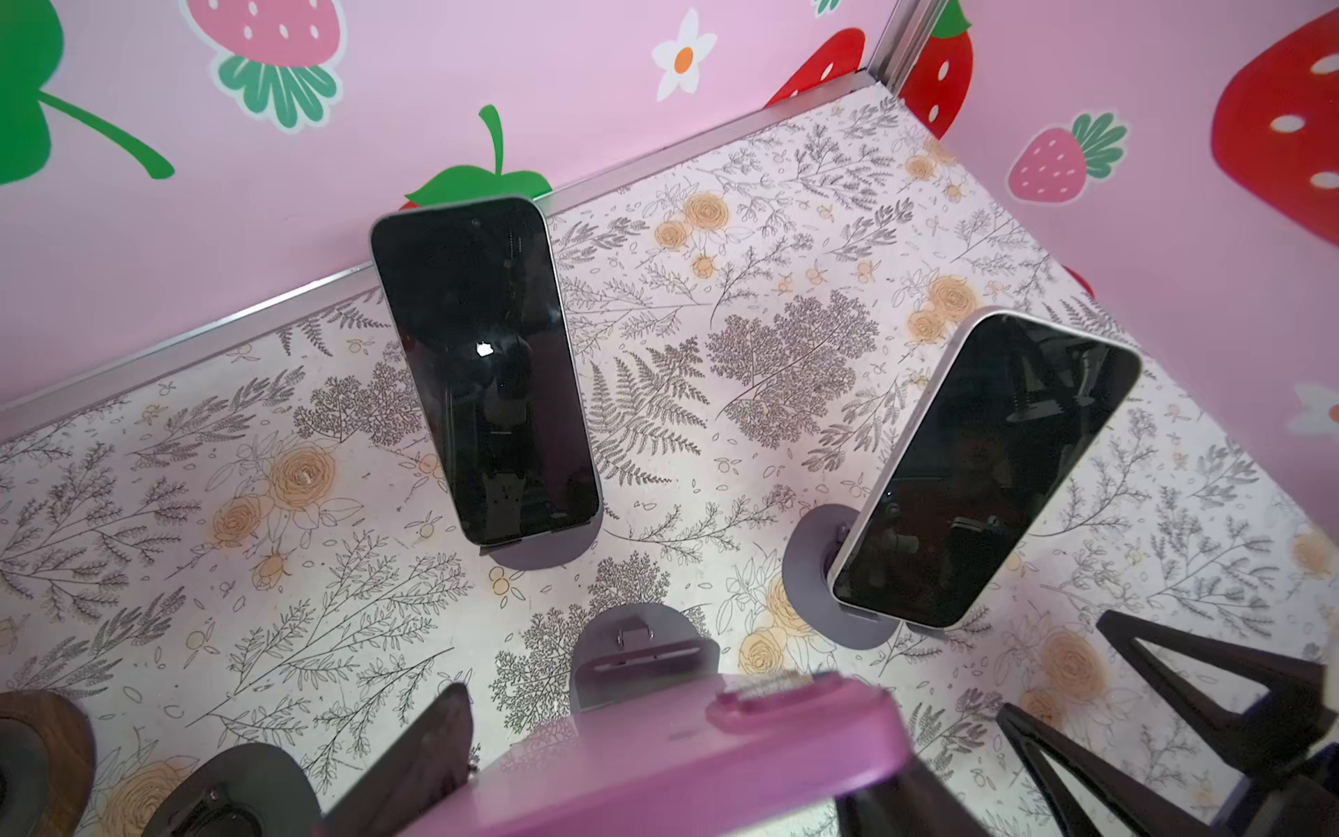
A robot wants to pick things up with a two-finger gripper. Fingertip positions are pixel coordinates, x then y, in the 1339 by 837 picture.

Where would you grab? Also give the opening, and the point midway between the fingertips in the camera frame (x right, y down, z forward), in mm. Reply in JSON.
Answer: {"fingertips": [[400, 398], [595, 377]], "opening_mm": 89, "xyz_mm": [-71, -22, 221]}

